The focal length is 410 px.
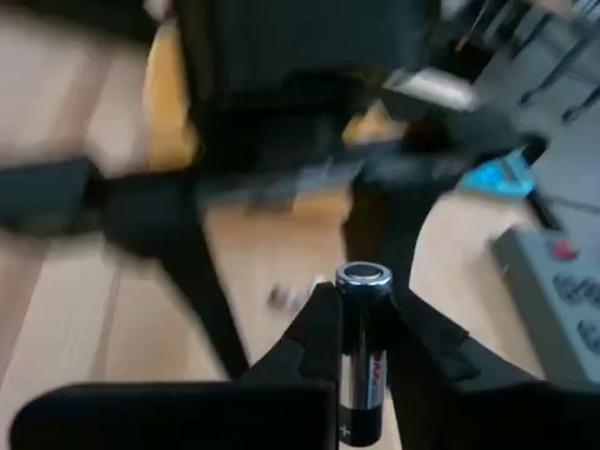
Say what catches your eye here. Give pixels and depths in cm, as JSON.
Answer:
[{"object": "battery", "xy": [360, 350], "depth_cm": 9.3}]

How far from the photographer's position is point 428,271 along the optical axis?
1.278 ft

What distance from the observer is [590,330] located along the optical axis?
35.5 centimetres

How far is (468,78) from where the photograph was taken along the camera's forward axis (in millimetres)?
2280

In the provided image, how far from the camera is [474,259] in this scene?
42.8 cm

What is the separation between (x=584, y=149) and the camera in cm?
314.6

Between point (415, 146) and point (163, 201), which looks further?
point (415, 146)

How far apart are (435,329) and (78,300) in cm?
24.8

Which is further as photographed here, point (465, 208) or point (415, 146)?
point (465, 208)

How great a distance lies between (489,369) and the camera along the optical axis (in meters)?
0.060

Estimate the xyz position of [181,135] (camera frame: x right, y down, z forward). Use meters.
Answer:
(-0.079, -0.060, 0.278)

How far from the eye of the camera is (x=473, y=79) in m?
2.288

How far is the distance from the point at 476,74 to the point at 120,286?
2462mm

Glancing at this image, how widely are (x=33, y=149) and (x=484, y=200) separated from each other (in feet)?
1.570

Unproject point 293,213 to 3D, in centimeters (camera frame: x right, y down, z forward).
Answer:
(-0.6, -1.1, 36.8)

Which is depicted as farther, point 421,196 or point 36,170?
point 421,196

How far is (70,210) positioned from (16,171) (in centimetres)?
1.7

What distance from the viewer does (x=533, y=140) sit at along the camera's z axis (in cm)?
60.1
